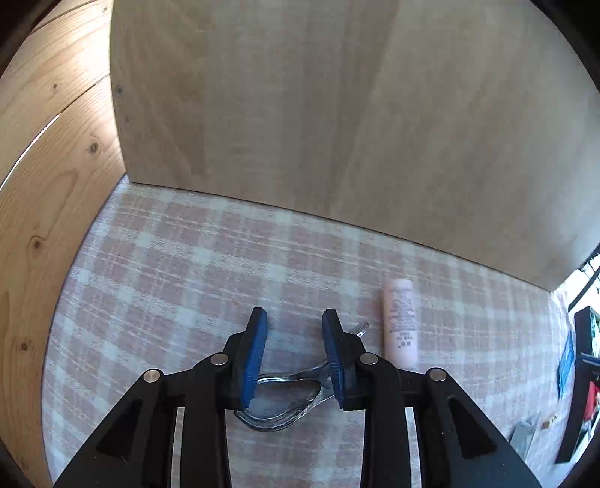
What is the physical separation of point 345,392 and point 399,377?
1.9 cm

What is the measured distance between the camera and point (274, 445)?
3.57 inches

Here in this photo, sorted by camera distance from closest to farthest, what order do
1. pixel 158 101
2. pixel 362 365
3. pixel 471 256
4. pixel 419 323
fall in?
pixel 362 365, pixel 158 101, pixel 419 323, pixel 471 256

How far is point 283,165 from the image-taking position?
130 mm

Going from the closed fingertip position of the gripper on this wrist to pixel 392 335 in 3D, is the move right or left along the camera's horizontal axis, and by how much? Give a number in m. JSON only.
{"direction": "right", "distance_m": 0.053}

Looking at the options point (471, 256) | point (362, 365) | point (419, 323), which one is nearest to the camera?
point (362, 365)

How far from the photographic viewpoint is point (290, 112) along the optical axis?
0.337 feet

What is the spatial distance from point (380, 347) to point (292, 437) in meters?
0.073

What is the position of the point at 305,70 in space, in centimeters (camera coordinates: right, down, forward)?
(0.4, -8.6, 8.3)

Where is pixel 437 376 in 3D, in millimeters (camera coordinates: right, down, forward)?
(49, 43, 61)

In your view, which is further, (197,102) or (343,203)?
(343,203)

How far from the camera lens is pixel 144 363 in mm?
98

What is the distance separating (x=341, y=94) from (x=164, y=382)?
14.3cm

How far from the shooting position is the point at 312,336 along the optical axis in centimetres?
12.1

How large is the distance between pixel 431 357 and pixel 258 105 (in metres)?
0.183

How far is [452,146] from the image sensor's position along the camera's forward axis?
0.097 metres

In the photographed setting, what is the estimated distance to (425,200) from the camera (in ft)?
0.430

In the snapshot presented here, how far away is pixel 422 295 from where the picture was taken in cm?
14.2

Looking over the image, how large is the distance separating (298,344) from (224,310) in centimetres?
4.5

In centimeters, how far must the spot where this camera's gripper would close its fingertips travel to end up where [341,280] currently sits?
3.4

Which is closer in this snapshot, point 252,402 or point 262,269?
point 252,402

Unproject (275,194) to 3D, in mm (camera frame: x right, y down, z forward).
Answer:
(-14, -40, 148)

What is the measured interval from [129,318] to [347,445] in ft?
0.477

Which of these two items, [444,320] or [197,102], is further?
[444,320]

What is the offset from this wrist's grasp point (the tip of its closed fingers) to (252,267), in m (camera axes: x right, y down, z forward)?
(-0.026, -0.027, 0.004)

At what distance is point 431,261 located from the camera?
0.513 ft

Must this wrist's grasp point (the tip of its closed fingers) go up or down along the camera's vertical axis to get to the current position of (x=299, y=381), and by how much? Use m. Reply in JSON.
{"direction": "down", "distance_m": 0.032}
